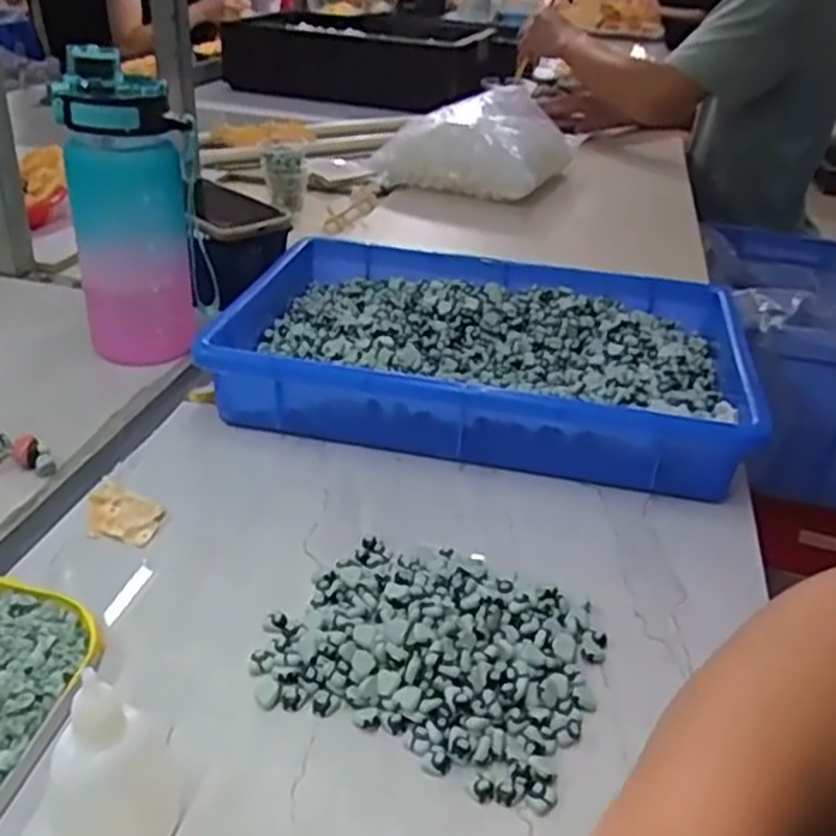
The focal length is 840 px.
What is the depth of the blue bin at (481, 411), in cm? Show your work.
Endpoints: (198, 337), (770, 429)
Physical span ≈ 43.4 cm
Apparent span = √((770 - 198)² + (429 - 337)²) = 579 px
Depth = focal length × physical span / apparent span = 840 × 43.4 / 579 = 63.0 cm
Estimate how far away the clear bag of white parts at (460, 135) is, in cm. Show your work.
Endpoints: (386, 186), (553, 122)
Physical span ≈ 24.8 cm
Apparent span = √((553 - 386)² + (186 - 122)²) = 179 px
Depth = focal length × physical span / apparent span = 840 × 24.8 / 179 = 116.4 cm
